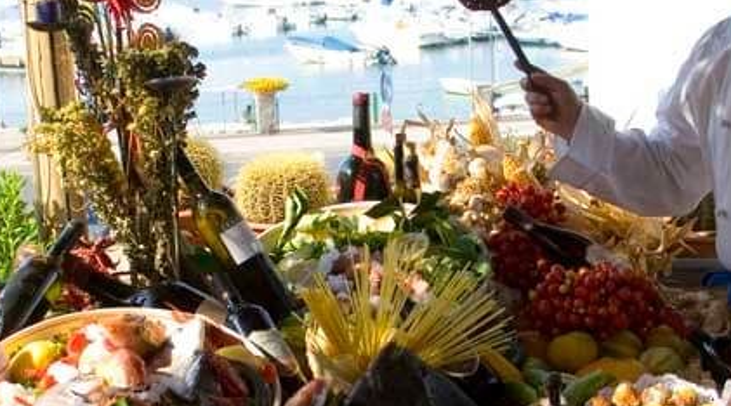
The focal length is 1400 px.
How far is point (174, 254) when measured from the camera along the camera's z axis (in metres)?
2.39

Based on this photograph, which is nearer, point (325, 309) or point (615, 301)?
point (325, 309)

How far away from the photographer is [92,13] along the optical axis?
234cm

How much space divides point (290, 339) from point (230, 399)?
320mm

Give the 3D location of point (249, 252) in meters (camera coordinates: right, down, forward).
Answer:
(-0.19, 0.08, 2.32)

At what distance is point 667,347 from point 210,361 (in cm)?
91

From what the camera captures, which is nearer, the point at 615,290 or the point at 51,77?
the point at 615,290

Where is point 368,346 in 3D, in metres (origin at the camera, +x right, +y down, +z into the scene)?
(0.01, 0.22, 2.11)

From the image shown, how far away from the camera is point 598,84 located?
811cm

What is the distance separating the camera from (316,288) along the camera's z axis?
2.20 meters

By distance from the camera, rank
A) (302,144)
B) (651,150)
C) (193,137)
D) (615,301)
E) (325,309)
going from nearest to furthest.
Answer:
(325,309), (615,301), (651,150), (193,137), (302,144)

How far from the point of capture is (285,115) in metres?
30.8

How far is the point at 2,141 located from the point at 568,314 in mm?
25274

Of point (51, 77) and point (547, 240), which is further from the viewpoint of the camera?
point (51, 77)

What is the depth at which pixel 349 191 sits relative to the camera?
344 centimetres

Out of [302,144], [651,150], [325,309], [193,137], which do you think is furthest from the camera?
[302,144]

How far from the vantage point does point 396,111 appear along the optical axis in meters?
32.1

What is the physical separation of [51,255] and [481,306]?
0.72 meters

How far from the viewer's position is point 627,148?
2.98 metres

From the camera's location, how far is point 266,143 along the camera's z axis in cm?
1632

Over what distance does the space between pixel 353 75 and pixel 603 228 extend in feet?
118

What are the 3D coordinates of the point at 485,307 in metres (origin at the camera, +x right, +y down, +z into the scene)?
(0.19, 0.17, 2.19)

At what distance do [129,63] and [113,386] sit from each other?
561 mm
